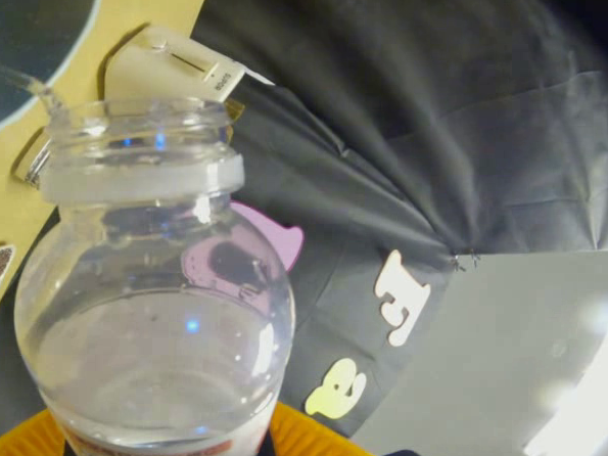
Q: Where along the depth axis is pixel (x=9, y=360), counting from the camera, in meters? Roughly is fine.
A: Looks like 0.48 m.
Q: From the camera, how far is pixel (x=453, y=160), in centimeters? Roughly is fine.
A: That's 99 cm.
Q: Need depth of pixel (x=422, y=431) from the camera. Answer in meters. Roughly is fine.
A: 1.26 m or so.
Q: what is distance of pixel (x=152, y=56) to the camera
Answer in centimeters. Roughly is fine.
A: I'd estimate 32 cm.
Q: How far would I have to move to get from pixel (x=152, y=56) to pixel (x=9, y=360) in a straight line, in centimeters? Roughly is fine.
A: ~78 cm
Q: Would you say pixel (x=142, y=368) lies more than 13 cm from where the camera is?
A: Nope
